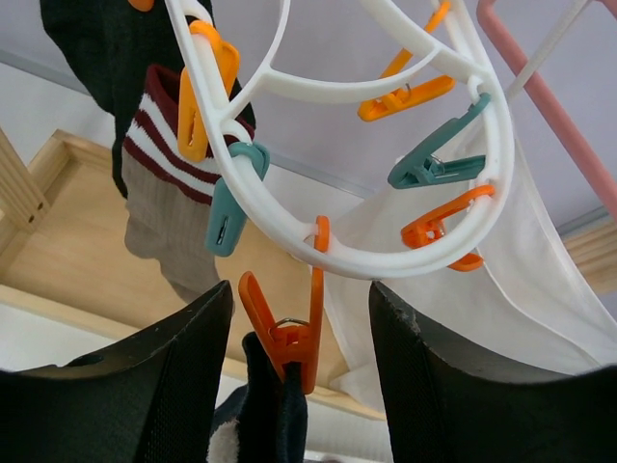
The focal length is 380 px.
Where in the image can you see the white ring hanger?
(386, 258)

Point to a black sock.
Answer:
(97,48)

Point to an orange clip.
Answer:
(288, 338)

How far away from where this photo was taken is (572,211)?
0.668m

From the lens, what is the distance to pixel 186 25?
11.9 centimetres

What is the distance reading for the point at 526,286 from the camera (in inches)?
11.35

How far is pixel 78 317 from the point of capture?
44.4 cm

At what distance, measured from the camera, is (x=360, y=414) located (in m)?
0.517

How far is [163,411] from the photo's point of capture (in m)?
0.075

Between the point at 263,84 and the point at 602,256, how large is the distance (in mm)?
270

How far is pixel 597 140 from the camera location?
0.531 metres

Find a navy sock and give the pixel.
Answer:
(274, 421)

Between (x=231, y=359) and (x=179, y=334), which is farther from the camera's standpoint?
(x=231, y=359)

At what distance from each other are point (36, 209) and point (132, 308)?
7.12 inches

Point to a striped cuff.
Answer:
(172, 147)

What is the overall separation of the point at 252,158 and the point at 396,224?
0.937 feet

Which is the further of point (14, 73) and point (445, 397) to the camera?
point (14, 73)

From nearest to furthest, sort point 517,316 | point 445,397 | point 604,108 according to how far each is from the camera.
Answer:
1. point 445,397
2. point 517,316
3. point 604,108

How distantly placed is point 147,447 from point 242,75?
0.573 meters

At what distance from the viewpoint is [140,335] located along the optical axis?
91 mm

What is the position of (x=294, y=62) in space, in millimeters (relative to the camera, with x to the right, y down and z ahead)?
(-20, -242, 527)

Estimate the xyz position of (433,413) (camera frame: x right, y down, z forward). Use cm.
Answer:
(2.5, 3.6, 7.5)
